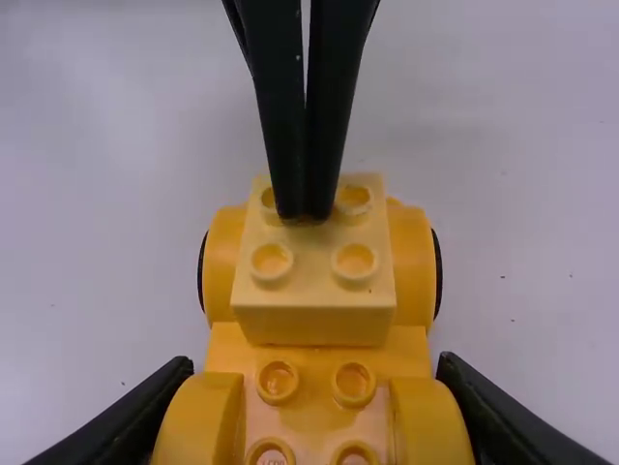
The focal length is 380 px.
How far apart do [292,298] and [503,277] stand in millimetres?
81

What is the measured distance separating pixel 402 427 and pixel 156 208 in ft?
0.378

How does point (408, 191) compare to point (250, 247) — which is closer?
point (250, 247)

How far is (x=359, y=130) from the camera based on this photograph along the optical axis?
0.164m

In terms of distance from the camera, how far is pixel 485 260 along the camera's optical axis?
0.407ft

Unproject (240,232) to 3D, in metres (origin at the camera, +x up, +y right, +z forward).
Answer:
(0.001, -0.017, 0.092)

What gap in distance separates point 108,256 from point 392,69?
15.6cm

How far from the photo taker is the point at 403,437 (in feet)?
0.222

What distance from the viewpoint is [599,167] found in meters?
0.146

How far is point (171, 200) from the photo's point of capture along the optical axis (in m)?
0.145

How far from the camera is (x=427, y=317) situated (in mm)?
89

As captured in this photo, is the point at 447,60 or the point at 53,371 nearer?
the point at 53,371

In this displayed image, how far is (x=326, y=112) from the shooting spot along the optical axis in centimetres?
6.5

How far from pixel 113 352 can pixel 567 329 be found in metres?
0.133

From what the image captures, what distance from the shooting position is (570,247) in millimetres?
125

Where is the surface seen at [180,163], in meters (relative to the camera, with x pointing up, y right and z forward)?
(0.031, -0.054, 0.157)

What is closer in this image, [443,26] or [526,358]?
[526,358]

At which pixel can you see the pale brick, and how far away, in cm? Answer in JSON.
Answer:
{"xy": [314, 308], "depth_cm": 7.1}
